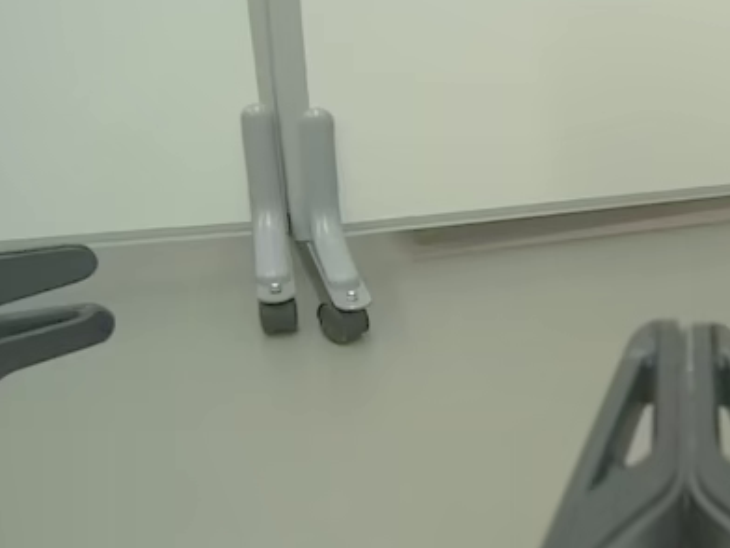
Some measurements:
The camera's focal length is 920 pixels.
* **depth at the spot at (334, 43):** 132.3 centimeters
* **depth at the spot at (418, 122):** 135.4 centimeters
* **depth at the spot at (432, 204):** 139.8 centimeters
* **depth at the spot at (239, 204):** 140.3 centimeters
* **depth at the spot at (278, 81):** 134.2 centimeters
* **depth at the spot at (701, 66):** 128.2 centimeters
